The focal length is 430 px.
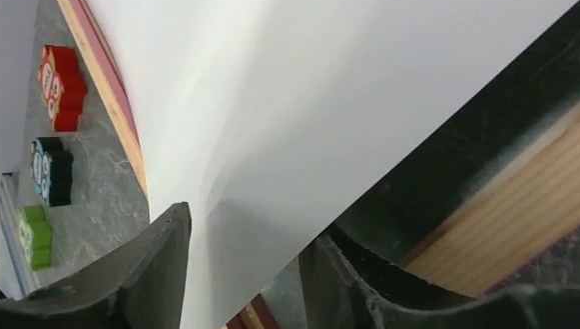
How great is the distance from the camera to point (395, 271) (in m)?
0.088

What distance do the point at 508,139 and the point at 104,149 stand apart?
0.900 ft

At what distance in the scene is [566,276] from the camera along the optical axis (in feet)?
0.366

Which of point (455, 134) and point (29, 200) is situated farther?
point (29, 200)

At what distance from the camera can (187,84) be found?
0.199 metres

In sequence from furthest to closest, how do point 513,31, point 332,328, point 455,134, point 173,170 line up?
point 173,170, point 455,134, point 513,31, point 332,328

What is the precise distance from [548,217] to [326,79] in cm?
7.2

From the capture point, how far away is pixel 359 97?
0.131 metres

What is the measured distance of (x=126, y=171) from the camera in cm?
28.6

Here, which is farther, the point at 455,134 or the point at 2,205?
the point at 2,205

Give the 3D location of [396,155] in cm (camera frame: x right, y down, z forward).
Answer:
(2.9, -0.3, 12.4)

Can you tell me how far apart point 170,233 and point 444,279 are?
7.2cm

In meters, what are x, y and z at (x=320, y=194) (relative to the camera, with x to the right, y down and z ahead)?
(0.009, 0.009, 0.138)

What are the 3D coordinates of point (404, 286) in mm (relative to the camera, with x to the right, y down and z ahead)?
(20, 22, 79)

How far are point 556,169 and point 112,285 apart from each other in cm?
9.3

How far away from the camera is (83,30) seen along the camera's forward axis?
0.910 feet

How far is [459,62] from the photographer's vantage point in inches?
4.43

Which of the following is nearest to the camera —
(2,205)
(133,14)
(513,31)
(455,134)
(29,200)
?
(513,31)

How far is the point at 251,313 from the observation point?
0.615 feet

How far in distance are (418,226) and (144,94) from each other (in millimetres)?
165

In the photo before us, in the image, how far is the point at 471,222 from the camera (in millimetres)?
111

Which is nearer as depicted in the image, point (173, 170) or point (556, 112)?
point (556, 112)

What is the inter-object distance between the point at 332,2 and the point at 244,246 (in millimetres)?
90
